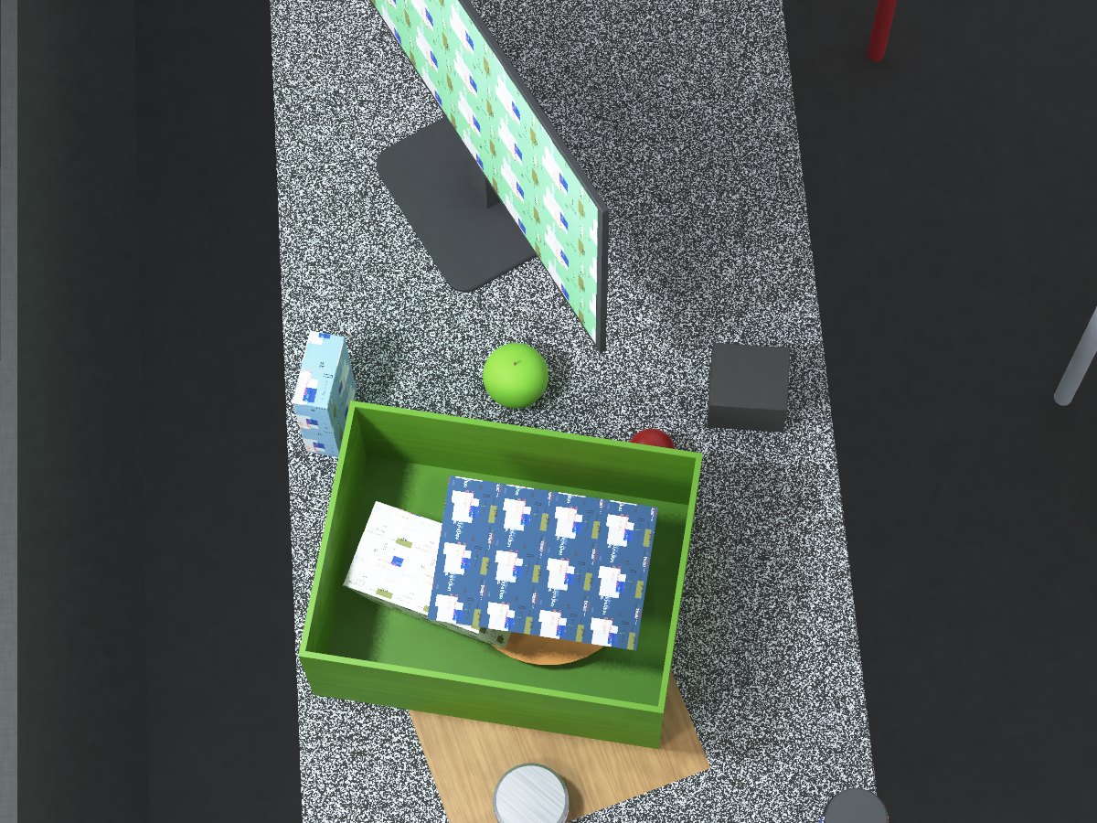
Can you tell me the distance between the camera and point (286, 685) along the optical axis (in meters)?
3.786

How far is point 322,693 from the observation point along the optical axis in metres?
2.919

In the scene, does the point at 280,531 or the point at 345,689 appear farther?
the point at 280,531

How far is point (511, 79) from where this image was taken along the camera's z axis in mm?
2627

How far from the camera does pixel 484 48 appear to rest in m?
2.663

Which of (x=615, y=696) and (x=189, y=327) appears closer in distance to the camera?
(x=615, y=696)

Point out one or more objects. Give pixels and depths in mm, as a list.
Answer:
- monitor (492, 166): 2931 mm

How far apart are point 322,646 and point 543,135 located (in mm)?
662

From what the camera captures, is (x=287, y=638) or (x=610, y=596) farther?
(x=287, y=638)

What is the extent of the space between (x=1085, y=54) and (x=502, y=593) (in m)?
1.789

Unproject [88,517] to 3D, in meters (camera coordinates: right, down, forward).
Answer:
(-0.608, 0.140, 3.379)

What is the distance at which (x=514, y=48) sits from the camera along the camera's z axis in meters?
3.222

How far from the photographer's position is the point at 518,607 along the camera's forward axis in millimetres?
2817

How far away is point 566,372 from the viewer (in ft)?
10.061

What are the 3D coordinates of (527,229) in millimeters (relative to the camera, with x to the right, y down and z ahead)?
(-25, -208, 2935)

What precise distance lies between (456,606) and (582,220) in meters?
0.462

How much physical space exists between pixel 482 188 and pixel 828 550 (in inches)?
23.84

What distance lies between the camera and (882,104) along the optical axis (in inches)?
161.84
